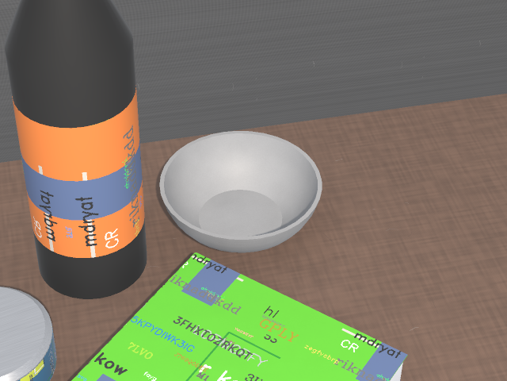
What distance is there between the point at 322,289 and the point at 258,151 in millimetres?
126

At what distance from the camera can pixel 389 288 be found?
798mm

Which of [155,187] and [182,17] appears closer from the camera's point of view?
[155,187]

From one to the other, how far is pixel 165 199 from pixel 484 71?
547mm

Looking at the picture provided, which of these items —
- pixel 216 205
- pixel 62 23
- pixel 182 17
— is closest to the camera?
pixel 62 23

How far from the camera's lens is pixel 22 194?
0.862m

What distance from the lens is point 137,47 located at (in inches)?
43.74

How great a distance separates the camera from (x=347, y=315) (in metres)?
0.779

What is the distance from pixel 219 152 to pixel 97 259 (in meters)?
0.146

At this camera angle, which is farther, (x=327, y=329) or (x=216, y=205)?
(x=216, y=205)

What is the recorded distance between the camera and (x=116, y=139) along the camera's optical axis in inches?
27.79

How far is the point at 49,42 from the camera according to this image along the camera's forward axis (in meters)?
0.654

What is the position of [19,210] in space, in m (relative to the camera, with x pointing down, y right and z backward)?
(0.015, -0.172, -0.849)

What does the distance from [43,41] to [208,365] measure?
0.219m

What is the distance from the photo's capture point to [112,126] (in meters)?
0.697

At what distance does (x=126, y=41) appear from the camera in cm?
68.0

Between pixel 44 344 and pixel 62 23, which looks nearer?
pixel 62 23

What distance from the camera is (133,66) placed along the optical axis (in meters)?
0.697

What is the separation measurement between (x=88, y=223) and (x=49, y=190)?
0.034 metres

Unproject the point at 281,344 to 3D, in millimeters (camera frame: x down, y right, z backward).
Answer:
(96, 18, -723)

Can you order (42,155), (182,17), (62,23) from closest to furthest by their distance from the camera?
(62,23), (42,155), (182,17)

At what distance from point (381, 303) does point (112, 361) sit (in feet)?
0.632

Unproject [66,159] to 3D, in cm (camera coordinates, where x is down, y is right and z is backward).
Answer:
(-1.9, -11.3, -70.2)
